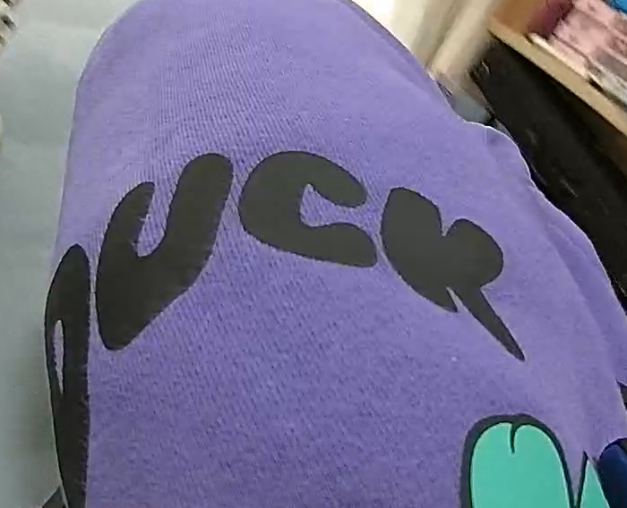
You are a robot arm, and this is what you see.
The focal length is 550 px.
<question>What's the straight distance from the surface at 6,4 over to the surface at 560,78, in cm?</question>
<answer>I get 107.9 centimetres.</answer>
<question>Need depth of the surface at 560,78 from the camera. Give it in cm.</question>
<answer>108.8 centimetres or so.</answer>
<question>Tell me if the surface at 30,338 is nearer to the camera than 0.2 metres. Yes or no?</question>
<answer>no</answer>
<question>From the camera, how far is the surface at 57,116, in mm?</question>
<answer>The camera is 564 millimetres from the surface at 57,116.</answer>
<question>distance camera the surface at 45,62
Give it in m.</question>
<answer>About 0.639 metres from the camera.</answer>
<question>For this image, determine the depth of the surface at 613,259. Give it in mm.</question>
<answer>980 millimetres or so.</answer>
